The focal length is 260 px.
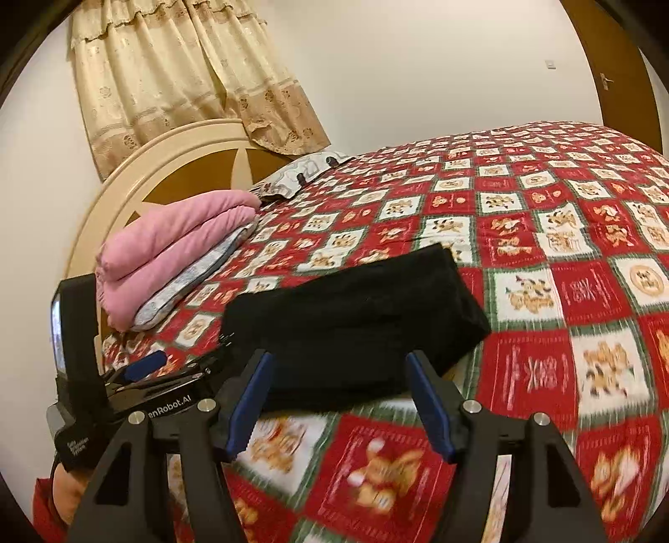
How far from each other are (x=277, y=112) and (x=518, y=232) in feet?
5.237

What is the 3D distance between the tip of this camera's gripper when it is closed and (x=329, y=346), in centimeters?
8.6

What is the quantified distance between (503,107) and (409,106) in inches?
30.56

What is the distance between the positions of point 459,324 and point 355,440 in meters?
0.112

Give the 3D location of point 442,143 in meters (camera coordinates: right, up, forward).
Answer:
(0.448, 0.618, 0.907)

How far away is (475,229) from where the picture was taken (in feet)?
1.080

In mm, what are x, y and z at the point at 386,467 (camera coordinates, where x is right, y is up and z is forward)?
(34, -122, 142)

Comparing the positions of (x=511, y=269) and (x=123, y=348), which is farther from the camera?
(x=123, y=348)

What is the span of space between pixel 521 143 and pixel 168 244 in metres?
1.106

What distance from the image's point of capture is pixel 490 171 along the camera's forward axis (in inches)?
19.07

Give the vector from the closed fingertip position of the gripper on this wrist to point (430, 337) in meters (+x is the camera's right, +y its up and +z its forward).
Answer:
(0.064, 0.002, 0.040)

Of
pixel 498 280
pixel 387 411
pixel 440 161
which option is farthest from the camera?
pixel 440 161

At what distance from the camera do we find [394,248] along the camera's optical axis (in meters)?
0.367

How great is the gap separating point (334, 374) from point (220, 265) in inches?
23.01

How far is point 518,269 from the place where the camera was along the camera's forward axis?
23.7 centimetres

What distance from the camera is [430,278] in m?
0.198

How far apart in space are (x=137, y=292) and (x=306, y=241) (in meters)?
0.426

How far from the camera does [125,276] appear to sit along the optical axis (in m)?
0.464

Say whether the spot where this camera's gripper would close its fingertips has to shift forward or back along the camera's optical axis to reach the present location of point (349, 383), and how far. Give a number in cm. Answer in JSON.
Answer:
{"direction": "forward", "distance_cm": 5.4}

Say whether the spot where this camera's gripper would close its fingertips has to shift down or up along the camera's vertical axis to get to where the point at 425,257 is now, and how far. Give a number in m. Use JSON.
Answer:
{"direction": "up", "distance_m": 0.065}

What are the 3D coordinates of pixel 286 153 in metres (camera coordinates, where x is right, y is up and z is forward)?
(-0.305, 0.809, 1.368)

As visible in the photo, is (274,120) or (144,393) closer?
(144,393)

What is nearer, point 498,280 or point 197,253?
point 498,280

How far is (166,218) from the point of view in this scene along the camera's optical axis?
1.800 feet

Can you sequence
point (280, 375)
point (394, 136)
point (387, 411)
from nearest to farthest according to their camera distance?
point (387, 411), point (280, 375), point (394, 136)

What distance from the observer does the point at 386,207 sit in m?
0.500

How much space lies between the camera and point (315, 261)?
0.438 metres
